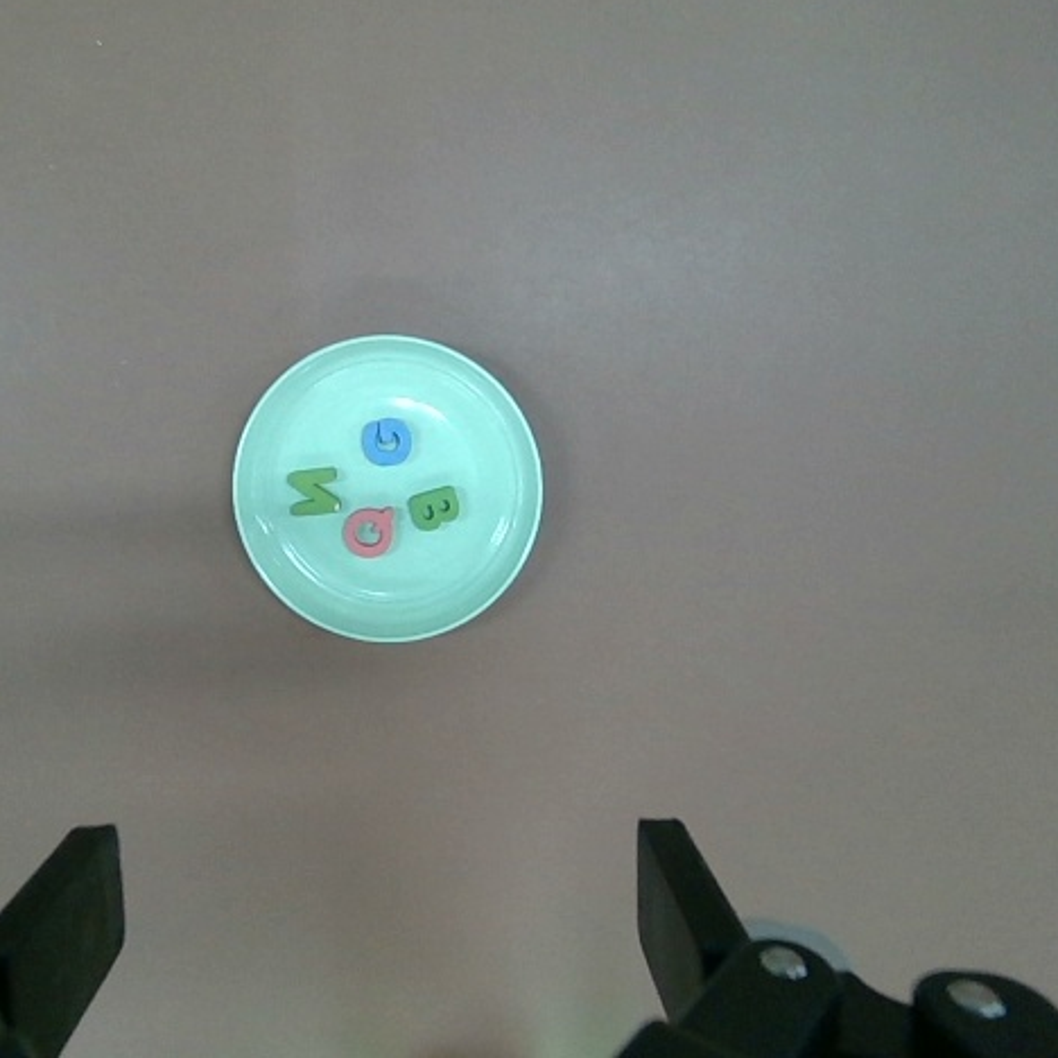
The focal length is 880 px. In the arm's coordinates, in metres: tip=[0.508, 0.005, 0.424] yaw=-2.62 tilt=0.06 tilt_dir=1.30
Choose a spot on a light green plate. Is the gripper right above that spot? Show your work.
Light green plate: at (389, 471)
Where the gripper would land: (440, 508)
Offset right in the picture ~ -0.034 m
Offset up in the picture ~ 0.025 m
Picture right, in the arm's axes = (cos(yaw), sin(yaw)) = (cos(-2.62), sin(-2.62)) = (-0.867, -0.498)
Picture up, in the arm's axes = (-sin(yaw), cos(yaw)) = (0.498, -0.867)
Move = offset right * picture right + offset up * picture up = -0.034 * (-0.867, -0.498) + 0.025 * (0.498, -0.867) = (0.042, -0.005) m
Goal = tip + move = (0.508, 0.005) + (0.042, -0.005) = (0.550, 0.000) m
Distance to move = sqrt(0.042**2 + (-0.005)**2) = 0.042 m
Lined up (within 0.02 m)? 0.042 >= 0.02, so no
